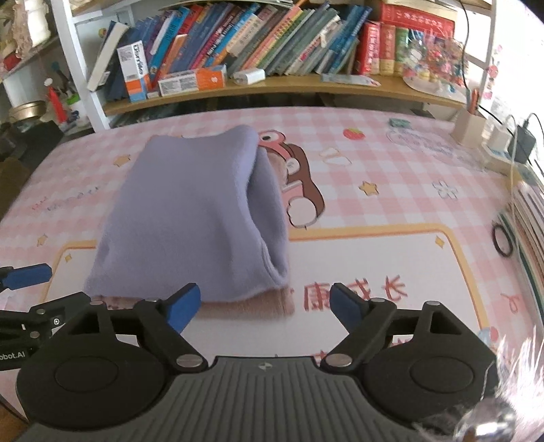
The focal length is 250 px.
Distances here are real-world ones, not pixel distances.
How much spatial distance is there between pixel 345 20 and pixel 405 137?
0.295m

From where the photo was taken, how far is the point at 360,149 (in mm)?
360

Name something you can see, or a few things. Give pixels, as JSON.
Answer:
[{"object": "black ring", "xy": [502, 240]}]

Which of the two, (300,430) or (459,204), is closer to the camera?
(300,430)

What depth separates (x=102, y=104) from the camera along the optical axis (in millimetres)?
490

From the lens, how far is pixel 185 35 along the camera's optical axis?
1.382 ft

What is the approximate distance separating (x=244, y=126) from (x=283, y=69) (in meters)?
0.293

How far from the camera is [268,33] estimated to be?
430mm

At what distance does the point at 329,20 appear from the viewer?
0.390 meters

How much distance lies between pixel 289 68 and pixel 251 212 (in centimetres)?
42.8

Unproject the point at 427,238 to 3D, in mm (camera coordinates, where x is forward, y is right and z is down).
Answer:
(245, 187, 14)

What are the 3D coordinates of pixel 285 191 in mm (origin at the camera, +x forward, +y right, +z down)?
(308, 27, -42)

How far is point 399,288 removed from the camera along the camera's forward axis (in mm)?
213

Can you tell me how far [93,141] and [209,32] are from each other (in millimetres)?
365

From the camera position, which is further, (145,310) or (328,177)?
(328,177)

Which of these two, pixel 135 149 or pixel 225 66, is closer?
pixel 135 149

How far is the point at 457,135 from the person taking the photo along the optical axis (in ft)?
1.221

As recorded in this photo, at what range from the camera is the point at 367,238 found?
254 millimetres
